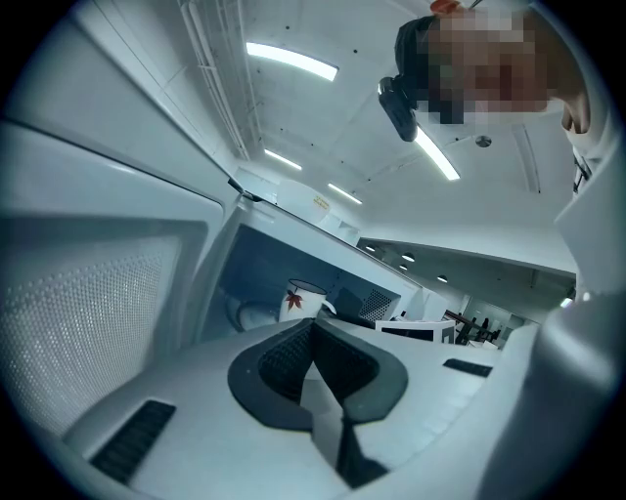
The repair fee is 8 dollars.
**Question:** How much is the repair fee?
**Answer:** 8 dollars

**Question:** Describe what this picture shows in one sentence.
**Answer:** A wide-angle view past a gripper's dark jaws shows a white microwave-like box with its door open and a white cup with a red leaf on it, in a room with bright ceiling lights, with a person whose face is blurred at the upper right.

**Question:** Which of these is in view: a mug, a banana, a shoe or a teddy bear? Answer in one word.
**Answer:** Mug

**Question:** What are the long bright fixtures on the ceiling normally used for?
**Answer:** Lighting the room

**Question:** I want to know how far the cup at (303, 298) is from the camera.
**Answer:** 23cm

